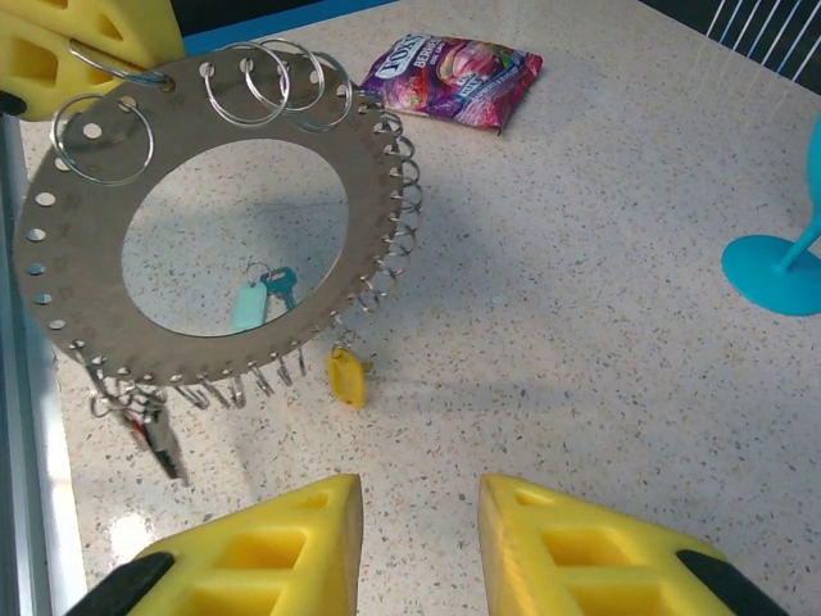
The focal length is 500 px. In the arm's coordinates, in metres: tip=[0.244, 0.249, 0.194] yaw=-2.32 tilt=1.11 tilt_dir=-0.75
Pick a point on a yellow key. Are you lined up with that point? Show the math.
Yellow key: at (345, 377)
Going straight down, the gripper lands: below the picture
Offset right in the picture ≈ -0.041 m
Offset up in the picture ≈ 0.116 m
Picture right, in the arm's axes = (cos(yaw), sin(yaw)) = (cos(-2.32), sin(-2.32)) = (-0.681, -0.732)
Picture up, in the arm's axes = (-sin(yaw), cos(yaw)) = (0.732, -0.681)
Move = offset right · picture right + offset up · picture up = -0.041 · (-0.681, -0.732) + 0.116 · (0.732, -0.681) = (0.113, -0.049) m
Target = tip + move = (0.244, 0.249) + (0.113, -0.049) = (0.357, 0.200) m
Distance to move = √(0.113² + (-0.049)²) = 0.123 m
Lined up (within 0.02 m)? 0.123 ≥ 0.02, so no
